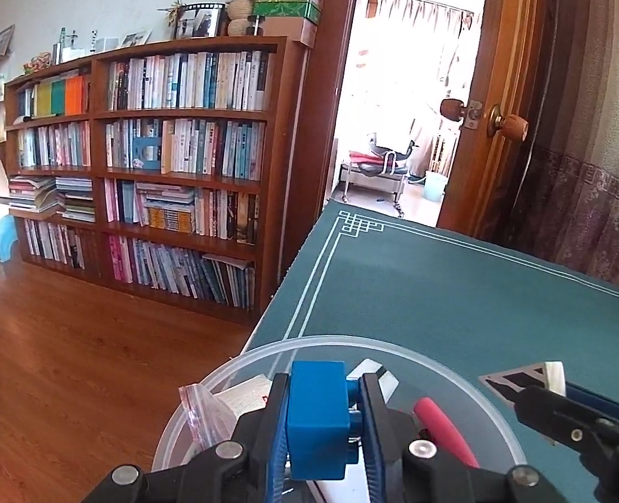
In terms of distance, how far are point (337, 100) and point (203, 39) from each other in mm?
523

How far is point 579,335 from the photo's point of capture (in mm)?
344

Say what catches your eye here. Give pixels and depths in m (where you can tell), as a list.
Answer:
- teal table (471, 294): 0.396 m
- blue block (316, 417): 0.089 m
- clear bowl (499, 417)

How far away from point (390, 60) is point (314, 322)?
13.164 feet

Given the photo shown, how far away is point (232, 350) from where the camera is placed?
1.232 meters

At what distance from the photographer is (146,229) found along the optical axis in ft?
4.431

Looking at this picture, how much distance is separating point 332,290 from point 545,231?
72.8 cm

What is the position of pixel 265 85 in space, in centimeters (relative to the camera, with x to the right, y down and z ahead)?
(-14.7, -55.7, 105.3)

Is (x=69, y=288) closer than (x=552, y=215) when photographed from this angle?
No

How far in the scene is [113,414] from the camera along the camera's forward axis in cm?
88.1

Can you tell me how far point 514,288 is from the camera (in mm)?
425

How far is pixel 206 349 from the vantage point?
1215 mm

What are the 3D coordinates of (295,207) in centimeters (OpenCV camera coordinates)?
(-5.7, -17.5, 136.3)

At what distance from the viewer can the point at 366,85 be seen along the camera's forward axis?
11.719 ft

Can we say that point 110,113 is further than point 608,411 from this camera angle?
Yes

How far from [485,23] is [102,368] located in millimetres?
1459

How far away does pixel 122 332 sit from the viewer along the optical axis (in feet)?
4.009

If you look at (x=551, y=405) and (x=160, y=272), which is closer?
(x=551, y=405)
